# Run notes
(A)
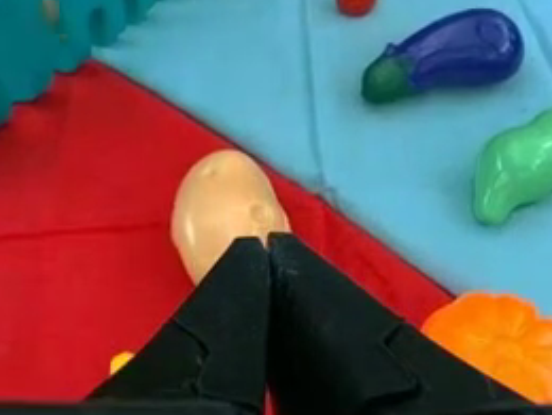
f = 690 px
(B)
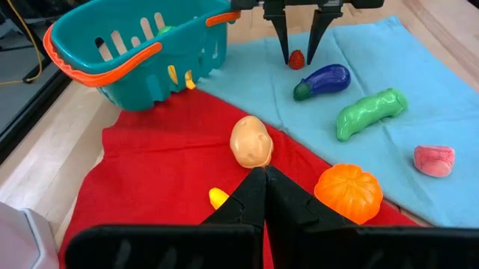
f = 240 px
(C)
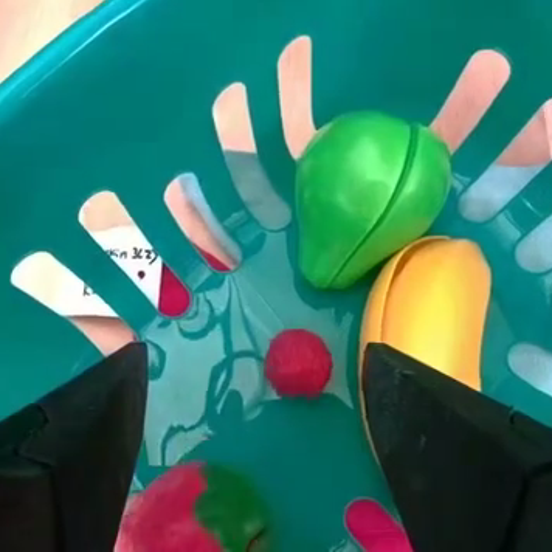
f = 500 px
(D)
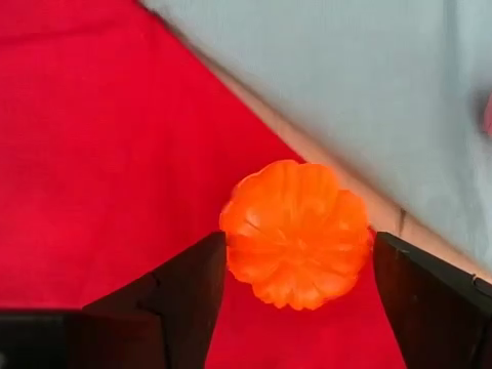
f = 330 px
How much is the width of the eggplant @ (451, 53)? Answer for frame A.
That'd be about 1.2 inches.
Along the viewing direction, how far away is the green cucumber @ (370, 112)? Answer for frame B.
9.9 inches, roughly.
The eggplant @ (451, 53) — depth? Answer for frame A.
The camera is 12.0 inches from the eggplant @ (451, 53).
